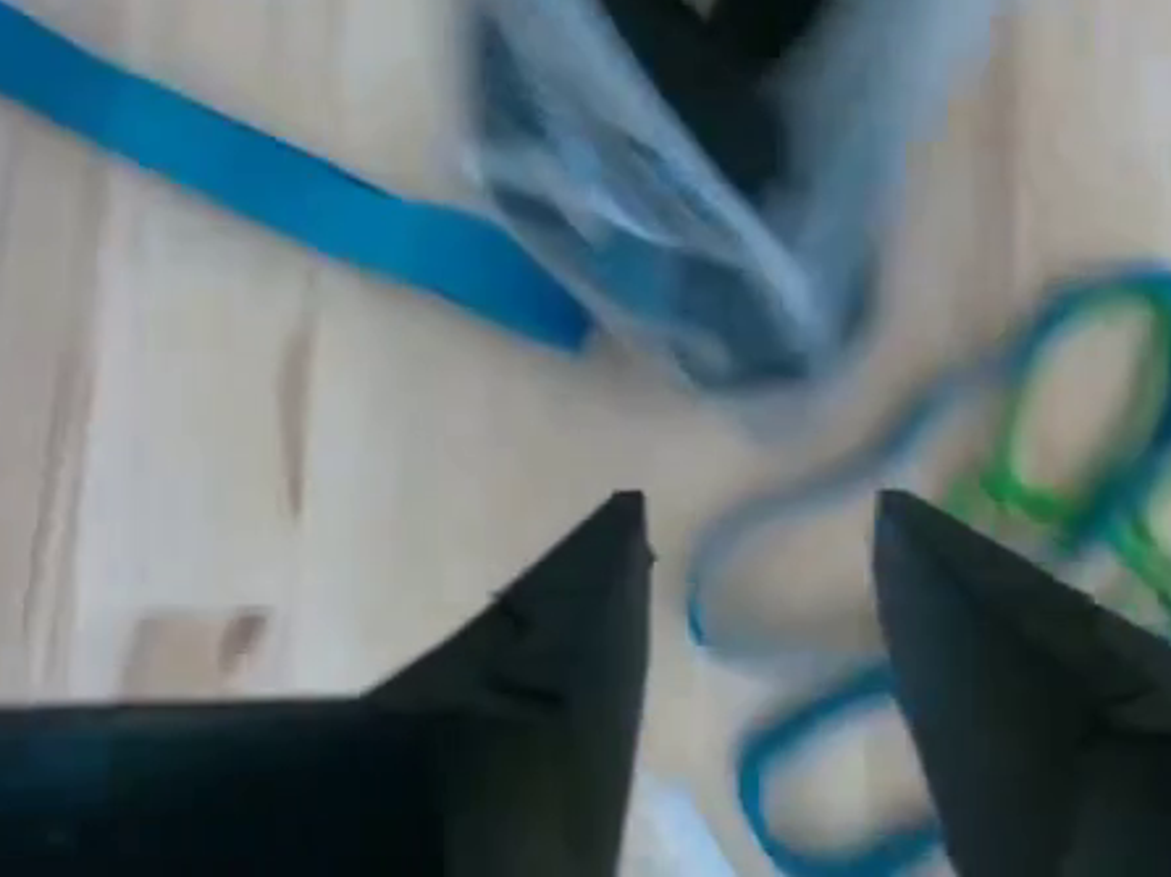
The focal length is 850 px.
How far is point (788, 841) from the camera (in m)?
0.200
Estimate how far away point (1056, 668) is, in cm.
6.5
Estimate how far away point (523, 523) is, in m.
0.194
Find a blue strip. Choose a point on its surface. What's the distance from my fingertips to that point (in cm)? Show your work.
Where the fingertips would meet: at (776, 546), depth ≈ 10.9 cm
Blue strip: at (424, 245), depth ≈ 19.1 cm
Ahead = object depth - fingertip depth = 19.1 - 10.9 = 8.2 cm
Right of the fingertips ≈ -7.1 cm
Down from the fingertips ≈ -5.3 cm
Straight-line distance = sqrt(ahead^2 + right^2 + down^2) = sqrt(8.2^2 + (-7.1)^2 + (-5.3)^2) = 12.1 cm
